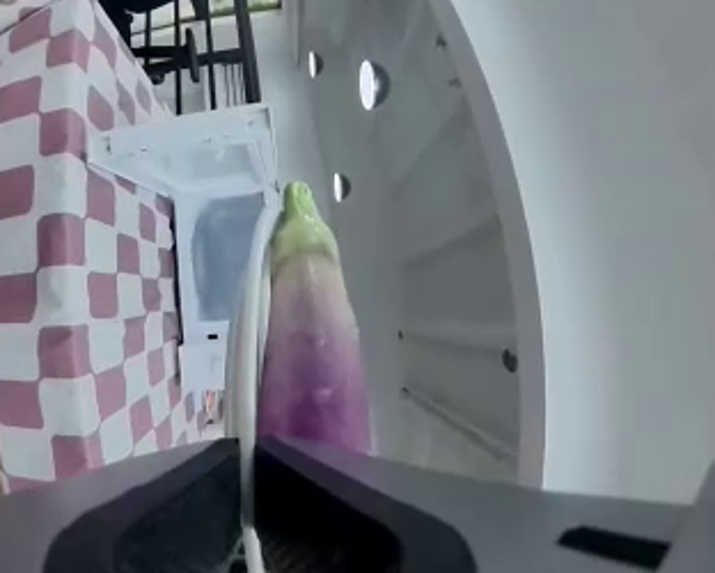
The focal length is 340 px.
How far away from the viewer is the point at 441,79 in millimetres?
3902

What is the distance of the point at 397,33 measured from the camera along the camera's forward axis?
414.2 cm

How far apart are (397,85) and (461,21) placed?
3.39 metres

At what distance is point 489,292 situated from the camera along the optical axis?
13.566 ft

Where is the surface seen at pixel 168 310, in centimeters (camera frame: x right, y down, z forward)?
(-38.6, 5.6, 64.5)

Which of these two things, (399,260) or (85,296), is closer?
(85,296)

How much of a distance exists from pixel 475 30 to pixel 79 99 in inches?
84.77

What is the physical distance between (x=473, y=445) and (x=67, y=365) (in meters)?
4.86

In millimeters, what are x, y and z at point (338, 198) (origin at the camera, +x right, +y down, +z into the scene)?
(-282, -1456, 5708)

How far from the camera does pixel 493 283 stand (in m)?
4.03

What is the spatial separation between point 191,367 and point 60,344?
14.24 inches

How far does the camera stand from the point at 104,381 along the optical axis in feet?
1.20

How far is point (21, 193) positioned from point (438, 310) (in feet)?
16.90

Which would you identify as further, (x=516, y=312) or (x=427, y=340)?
(x=427, y=340)

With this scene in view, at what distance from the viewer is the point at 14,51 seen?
0.898 ft

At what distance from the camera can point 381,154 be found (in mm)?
5849

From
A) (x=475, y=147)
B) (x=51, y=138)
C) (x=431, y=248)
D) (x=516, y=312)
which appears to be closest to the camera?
(x=51, y=138)

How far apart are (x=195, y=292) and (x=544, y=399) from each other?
1.64 m

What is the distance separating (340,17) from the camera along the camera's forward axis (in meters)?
4.95

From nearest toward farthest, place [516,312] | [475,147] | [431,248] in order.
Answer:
[516,312] < [475,147] < [431,248]

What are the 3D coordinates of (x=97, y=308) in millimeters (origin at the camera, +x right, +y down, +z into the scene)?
(-332, 35, 364)

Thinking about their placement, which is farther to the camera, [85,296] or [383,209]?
[383,209]

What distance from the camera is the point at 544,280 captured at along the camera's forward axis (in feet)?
5.49
